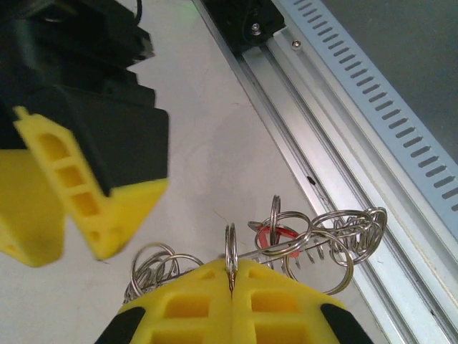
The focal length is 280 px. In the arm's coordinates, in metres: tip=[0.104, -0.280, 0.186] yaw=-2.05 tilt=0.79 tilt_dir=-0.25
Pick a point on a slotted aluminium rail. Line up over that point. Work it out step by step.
Slotted aluminium rail: at (343, 143)
Spot straight below the gripper: (279, 268)
Gap right in the image ~ 0.069 m
Gap up in the image ~ 0.114 m
Image right, in the arm's axes = (cos(yaw), sin(yaw)) = (cos(-2.05), sin(-2.05)) = (-0.461, -0.887)
Image up, in the arm's axes = (-sin(yaw), cos(yaw)) = (0.887, -0.461)
Move = gap right * image right + gap up * image up = 0.069 * (-0.461, -0.887) + 0.114 * (0.887, -0.461) = (0.069, -0.114) m
Goal = tip + move = (0.104, -0.280) + (0.069, -0.114) = (0.173, -0.394) m
Length of the move = sqrt(0.069**2 + (-0.114)**2) = 0.133 m
Lined up before moving (within 0.02 m)? 0.133 >= 0.02, so no
